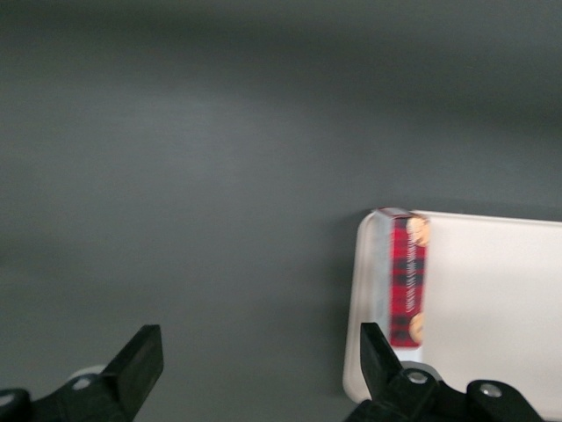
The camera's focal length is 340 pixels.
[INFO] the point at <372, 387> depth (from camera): 125 mm
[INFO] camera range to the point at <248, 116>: 436 mm
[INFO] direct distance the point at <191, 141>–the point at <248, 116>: 79 mm
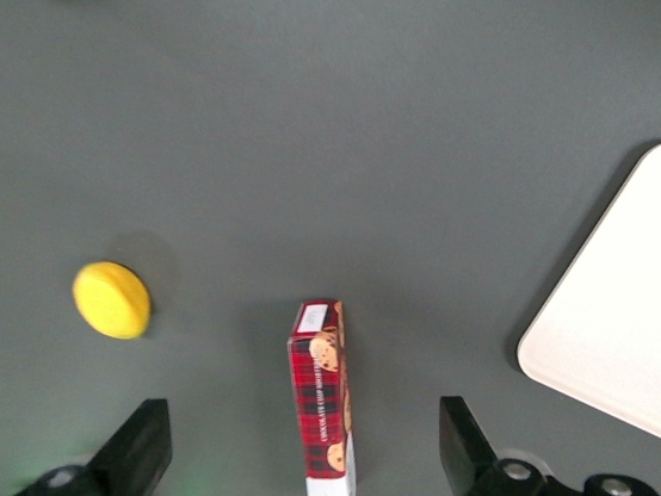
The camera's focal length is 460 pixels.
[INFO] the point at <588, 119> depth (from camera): 415 mm
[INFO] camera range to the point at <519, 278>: 463 mm
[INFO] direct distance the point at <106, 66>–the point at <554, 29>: 397 mm
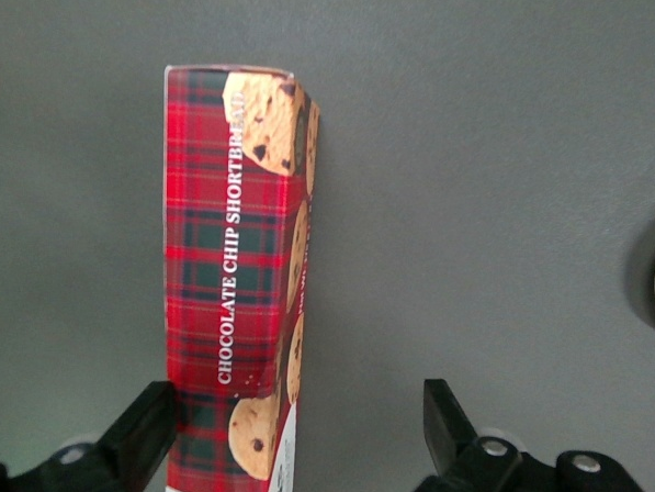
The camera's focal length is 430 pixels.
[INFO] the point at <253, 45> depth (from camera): 202 mm
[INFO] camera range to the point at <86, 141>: 210 mm
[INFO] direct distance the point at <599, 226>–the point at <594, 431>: 116 mm
